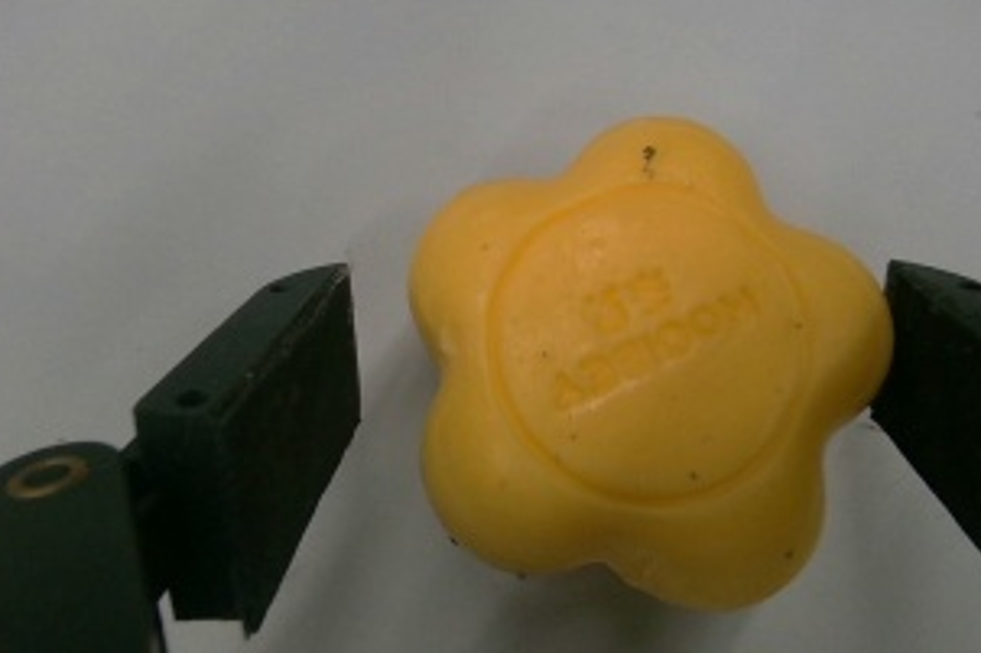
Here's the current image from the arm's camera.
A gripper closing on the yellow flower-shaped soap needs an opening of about 60 millimeters.
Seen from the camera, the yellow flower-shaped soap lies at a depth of 84 millimeters.
